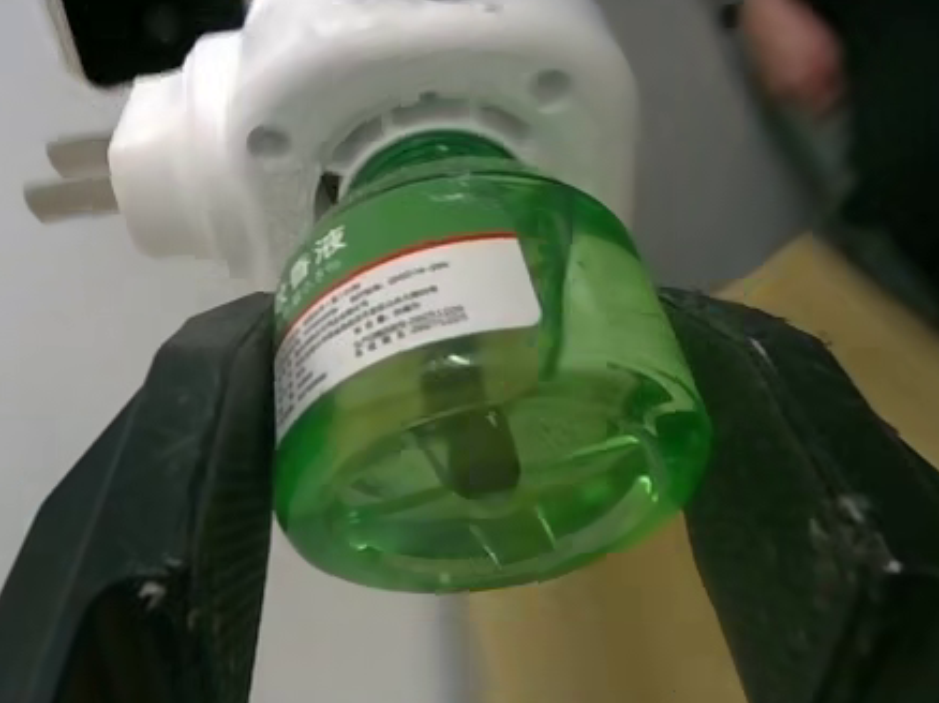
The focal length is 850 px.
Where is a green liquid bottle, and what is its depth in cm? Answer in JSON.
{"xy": [494, 425], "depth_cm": 7.2}
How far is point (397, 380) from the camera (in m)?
0.071
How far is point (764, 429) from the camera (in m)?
0.071
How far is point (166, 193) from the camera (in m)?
0.116
